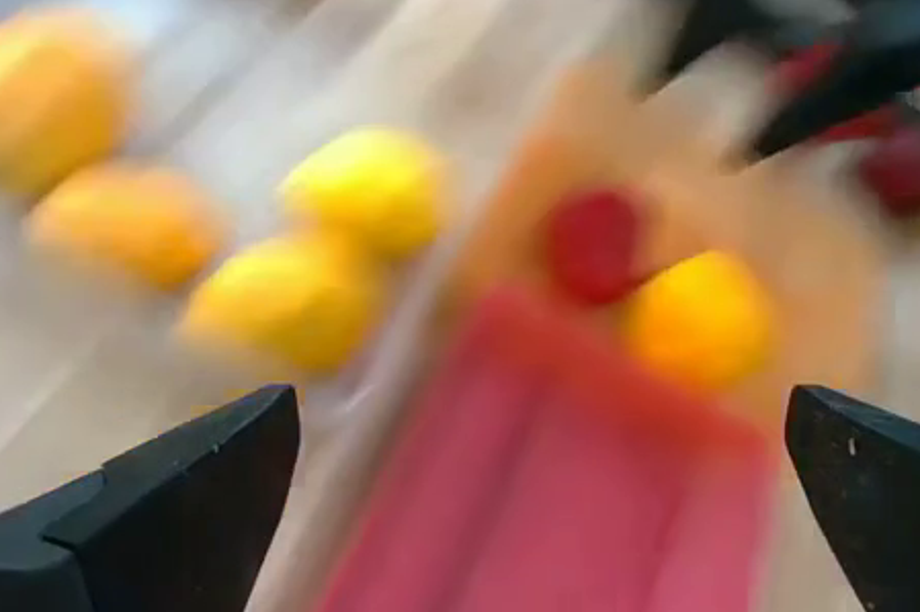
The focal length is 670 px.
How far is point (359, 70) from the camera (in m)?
0.459
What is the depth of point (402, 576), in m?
0.330
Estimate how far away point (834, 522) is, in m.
0.095
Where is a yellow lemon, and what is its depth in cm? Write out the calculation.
Pixel: (365, 187)
Edge pixels: (312, 153), (442, 218)
Size in pixels = √((442 - 312)² + (218 - 153)²) = 145 px
True size ≈ 7.8 cm
Distance from the camera = focal length · true size / size in pixels = 670 · 7.8 / 145 = 36.0 cm
